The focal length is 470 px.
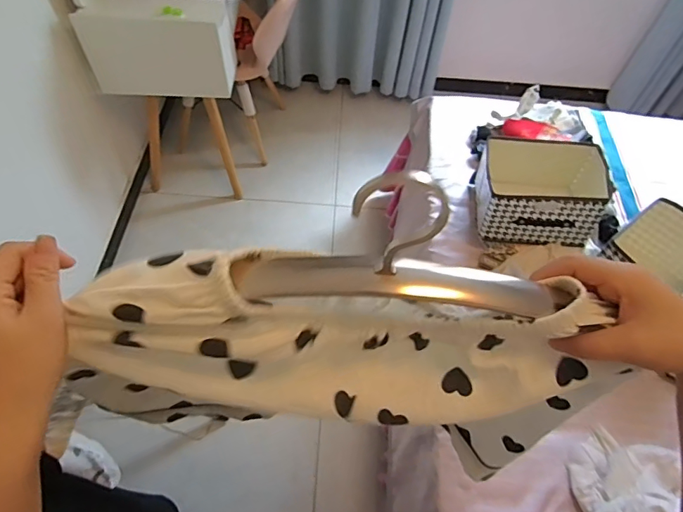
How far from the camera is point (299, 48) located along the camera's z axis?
2.077 meters

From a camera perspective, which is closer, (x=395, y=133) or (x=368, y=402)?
(x=368, y=402)

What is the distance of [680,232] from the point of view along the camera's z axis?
1.095 metres

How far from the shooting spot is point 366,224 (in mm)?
1789

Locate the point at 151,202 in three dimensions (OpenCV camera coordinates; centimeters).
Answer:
(-75.7, -21.5, 185.8)

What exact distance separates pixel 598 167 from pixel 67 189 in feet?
4.945

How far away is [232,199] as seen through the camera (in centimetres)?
191.3

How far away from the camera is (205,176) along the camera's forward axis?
1.945 meters

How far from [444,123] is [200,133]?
1.018 meters

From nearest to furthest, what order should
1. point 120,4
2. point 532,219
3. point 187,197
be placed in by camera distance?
point 532,219 → point 120,4 → point 187,197

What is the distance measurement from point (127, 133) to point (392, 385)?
1659mm

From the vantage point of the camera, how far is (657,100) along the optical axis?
2.190m

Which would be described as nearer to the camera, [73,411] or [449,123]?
[73,411]

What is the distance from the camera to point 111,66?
1442 mm

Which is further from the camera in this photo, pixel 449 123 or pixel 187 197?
pixel 187 197

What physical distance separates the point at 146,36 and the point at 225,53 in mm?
257

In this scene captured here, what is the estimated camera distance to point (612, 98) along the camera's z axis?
229.5 cm

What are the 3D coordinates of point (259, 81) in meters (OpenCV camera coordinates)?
(-0.357, -0.762, 2.040)

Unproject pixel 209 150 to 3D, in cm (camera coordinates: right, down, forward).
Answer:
(-54.2, -43.4, 192.3)

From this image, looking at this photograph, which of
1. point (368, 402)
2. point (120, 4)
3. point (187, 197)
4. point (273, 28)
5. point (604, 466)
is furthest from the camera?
point (187, 197)

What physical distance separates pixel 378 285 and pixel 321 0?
191.6 centimetres

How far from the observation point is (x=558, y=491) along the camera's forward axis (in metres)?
0.883

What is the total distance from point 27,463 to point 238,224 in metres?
1.513
